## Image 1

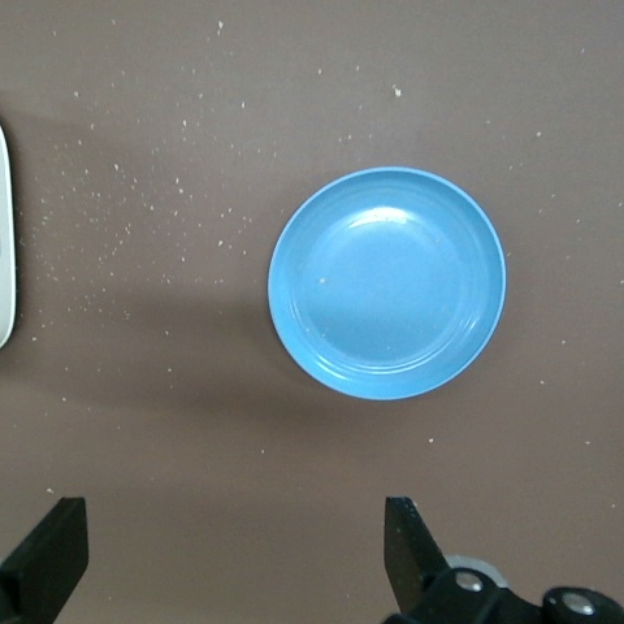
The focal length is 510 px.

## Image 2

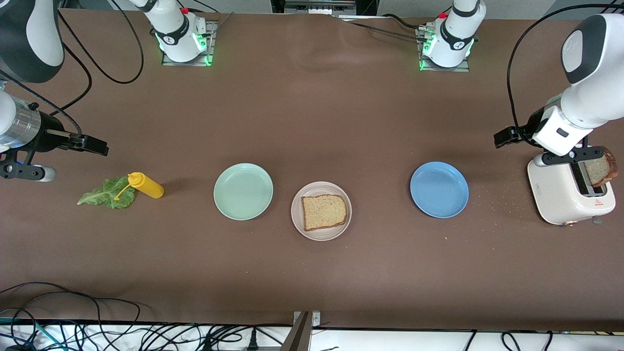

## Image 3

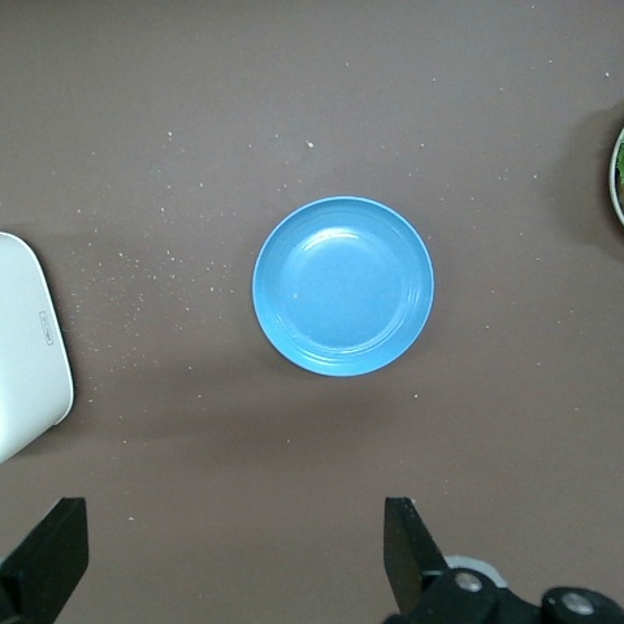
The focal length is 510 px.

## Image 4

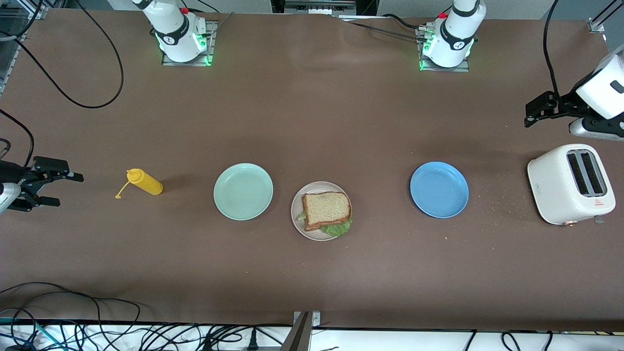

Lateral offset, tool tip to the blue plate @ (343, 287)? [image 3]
0.093 m right, roughly.
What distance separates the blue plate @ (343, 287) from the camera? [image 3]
0.566 m from the camera.
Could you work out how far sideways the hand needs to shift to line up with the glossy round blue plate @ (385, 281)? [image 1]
0.111 m right.
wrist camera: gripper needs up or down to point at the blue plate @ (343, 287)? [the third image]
In the picture, up.
